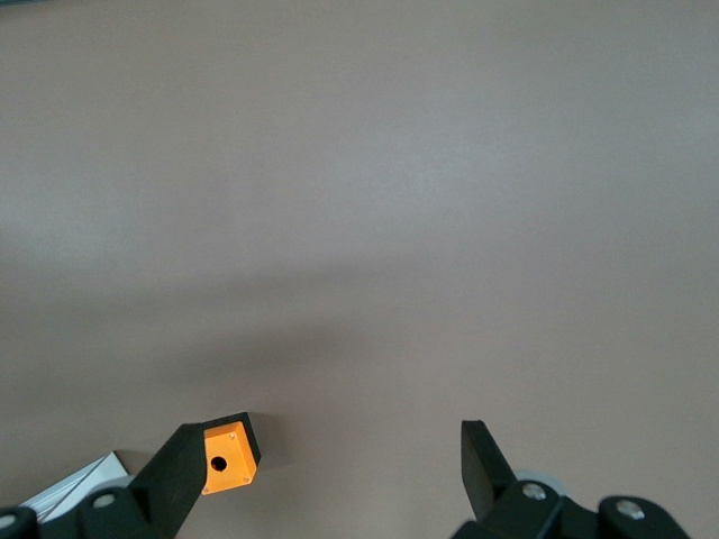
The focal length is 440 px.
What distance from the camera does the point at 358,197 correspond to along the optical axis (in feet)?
1.98

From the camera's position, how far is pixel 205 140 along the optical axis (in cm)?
59.3

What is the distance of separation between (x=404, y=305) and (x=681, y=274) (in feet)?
1.31

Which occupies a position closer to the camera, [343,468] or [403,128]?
[403,128]

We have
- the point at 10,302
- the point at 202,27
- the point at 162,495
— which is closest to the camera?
the point at 162,495

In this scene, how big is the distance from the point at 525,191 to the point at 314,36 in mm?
355

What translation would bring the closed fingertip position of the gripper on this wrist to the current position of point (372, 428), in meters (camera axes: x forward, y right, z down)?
(0.488, 0.026, 0.176)

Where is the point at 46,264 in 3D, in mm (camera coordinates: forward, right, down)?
(616, -451, -10)

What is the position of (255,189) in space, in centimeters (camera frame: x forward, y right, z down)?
(60.2, -14.8, -11.4)

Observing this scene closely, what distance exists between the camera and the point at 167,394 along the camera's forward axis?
643 mm

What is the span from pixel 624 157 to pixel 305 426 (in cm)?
59.6

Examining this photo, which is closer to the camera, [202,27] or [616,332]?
[202,27]

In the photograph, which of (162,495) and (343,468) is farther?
(343,468)

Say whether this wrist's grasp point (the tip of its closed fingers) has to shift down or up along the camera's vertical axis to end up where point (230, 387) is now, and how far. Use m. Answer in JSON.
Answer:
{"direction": "down", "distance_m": 0.113}

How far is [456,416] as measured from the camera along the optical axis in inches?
25.56

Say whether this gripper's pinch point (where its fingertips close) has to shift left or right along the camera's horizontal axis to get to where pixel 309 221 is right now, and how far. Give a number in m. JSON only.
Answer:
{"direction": "left", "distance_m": 0.063}

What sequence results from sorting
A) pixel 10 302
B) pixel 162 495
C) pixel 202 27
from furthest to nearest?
1. pixel 10 302
2. pixel 202 27
3. pixel 162 495

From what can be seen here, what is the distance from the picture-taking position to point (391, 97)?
0.58 meters

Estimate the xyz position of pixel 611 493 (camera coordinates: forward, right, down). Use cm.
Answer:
(66.7, 38.6, 34.5)

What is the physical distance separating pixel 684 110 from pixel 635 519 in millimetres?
682

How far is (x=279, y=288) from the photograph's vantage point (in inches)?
24.47

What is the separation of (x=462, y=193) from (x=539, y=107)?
0.509 feet

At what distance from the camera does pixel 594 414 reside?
64.9 centimetres

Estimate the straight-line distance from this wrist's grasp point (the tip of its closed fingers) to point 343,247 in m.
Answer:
0.46

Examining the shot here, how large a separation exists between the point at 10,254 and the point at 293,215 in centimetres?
40.9

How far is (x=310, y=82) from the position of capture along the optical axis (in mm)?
582

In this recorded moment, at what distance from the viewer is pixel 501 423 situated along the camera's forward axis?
650 mm
